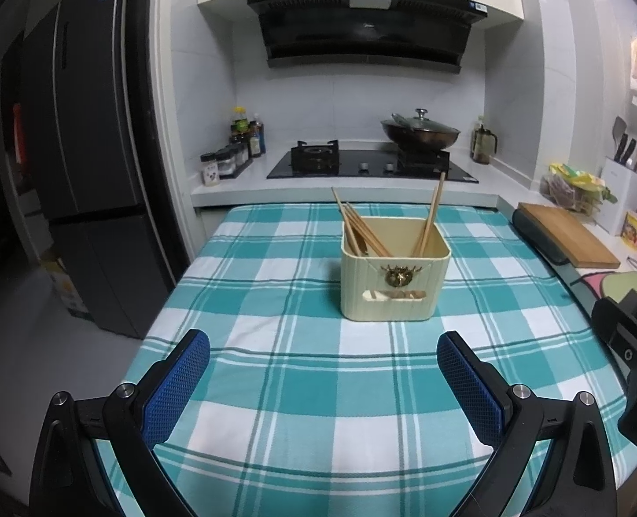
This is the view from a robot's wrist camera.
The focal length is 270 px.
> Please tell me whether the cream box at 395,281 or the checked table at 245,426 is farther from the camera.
the cream box
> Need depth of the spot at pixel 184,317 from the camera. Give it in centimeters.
44.2 cm
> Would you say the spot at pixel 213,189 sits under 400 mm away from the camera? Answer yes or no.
no
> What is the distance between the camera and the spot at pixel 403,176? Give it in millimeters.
854 mm
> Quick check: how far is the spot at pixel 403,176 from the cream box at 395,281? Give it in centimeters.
59.9 cm
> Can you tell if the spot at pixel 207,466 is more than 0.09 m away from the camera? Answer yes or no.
yes
